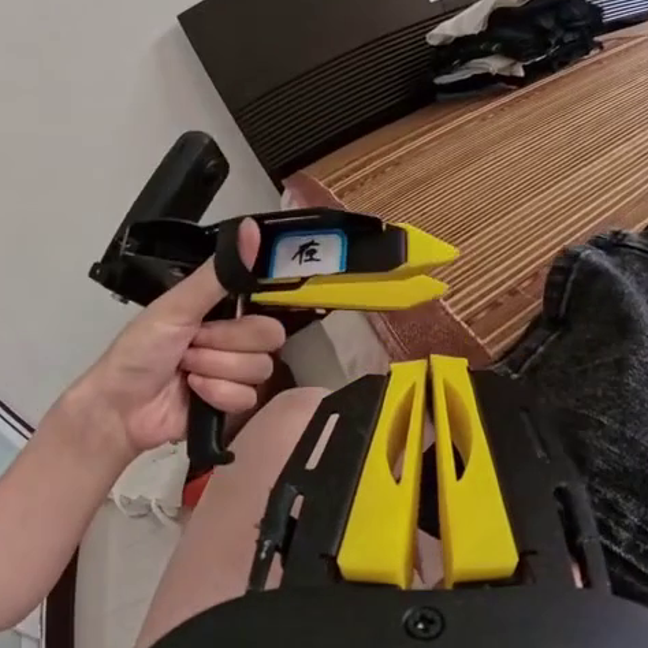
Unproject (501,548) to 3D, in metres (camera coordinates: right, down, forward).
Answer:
(0.028, 0.040, 0.055)

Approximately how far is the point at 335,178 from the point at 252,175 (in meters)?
0.654

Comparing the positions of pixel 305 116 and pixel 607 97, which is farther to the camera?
pixel 305 116

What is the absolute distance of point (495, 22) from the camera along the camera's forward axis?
902 millimetres

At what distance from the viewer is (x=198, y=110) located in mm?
1428

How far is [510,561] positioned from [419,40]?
68.96 inches

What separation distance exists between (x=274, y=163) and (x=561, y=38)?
3.696 feet

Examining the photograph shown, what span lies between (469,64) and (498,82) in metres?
0.118

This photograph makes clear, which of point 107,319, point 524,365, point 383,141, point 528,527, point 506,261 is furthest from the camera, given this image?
point 107,319

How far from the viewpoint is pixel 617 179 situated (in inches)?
17.08

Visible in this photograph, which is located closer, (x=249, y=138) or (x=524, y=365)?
(x=524, y=365)

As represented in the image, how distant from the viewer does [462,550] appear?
0.188 feet

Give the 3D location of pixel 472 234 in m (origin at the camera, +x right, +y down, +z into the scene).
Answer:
(0.214, -0.134, 0.527)

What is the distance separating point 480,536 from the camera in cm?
5.9

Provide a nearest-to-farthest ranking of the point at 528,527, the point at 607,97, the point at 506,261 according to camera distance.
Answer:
1. the point at 528,527
2. the point at 506,261
3. the point at 607,97

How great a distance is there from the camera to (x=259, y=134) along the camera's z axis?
1.411m

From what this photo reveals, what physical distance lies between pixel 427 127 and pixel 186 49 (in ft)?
3.463

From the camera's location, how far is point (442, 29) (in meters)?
1.111

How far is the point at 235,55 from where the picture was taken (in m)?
1.287

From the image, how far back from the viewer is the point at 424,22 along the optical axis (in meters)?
1.265

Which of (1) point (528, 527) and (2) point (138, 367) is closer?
(1) point (528, 527)

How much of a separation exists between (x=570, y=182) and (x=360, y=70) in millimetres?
1176

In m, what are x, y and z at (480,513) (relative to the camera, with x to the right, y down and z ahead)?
(0.027, 0.036, 0.062)
